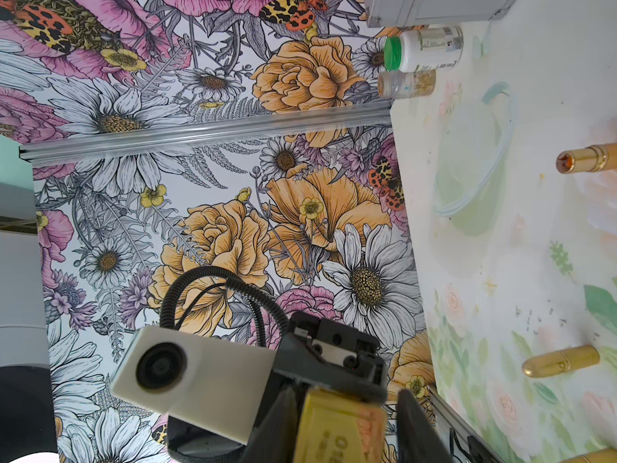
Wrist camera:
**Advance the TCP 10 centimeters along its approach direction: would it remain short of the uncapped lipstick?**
Yep

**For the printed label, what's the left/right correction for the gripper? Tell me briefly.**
Should be 0.4 centimeters left.

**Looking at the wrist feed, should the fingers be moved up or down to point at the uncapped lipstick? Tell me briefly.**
Shift up.

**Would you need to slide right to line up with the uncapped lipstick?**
Yep

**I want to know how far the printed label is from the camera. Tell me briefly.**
Approximately 8.0 centimeters.

